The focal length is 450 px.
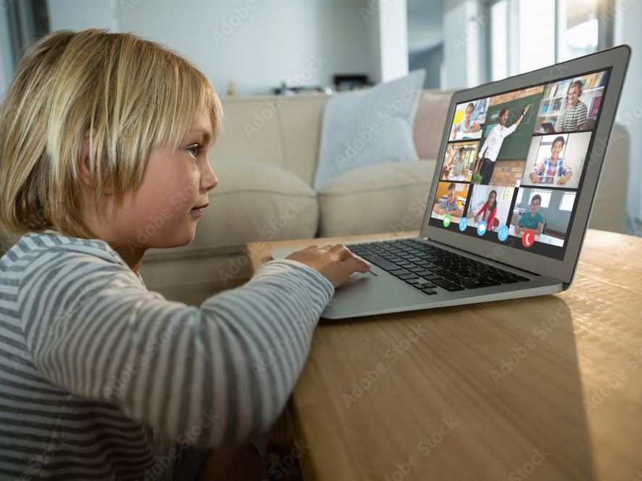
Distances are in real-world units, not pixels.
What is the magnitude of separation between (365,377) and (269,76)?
20.1 ft

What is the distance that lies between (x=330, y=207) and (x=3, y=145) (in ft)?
3.36

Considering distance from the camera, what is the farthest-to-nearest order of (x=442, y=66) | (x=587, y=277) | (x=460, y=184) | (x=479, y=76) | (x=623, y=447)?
(x=442, y=66) → (x=479, y=76) → (x=460, y=184) → (x=587, y=277) → (x=623, y=447)

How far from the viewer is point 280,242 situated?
1053 mm

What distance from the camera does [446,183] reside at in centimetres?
84

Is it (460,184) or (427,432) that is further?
(460,184)

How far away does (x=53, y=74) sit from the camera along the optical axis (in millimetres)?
492

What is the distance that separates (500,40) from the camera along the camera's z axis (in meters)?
5.19

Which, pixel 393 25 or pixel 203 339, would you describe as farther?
pixel 393 25

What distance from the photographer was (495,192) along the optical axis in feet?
2.20

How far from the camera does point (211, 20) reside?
5805mm

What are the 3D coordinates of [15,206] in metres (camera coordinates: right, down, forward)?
(-0.35, -0.04, 0.52)

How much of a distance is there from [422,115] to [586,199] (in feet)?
5.05

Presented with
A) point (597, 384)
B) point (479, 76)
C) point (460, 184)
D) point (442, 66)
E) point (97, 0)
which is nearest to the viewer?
point (597, 384)

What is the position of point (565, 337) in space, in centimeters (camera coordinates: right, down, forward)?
(21, 8, 39)

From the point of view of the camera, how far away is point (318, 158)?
212 cm

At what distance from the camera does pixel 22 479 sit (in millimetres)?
421

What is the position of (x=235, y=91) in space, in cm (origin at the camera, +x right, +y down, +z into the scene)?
(-109, -190, 579)

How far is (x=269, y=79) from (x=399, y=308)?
600 cm

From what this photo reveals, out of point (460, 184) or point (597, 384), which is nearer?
point (597, 384)

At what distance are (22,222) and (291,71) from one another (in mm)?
5932

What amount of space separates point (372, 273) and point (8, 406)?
1.36ft

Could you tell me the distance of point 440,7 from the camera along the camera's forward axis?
6.69m
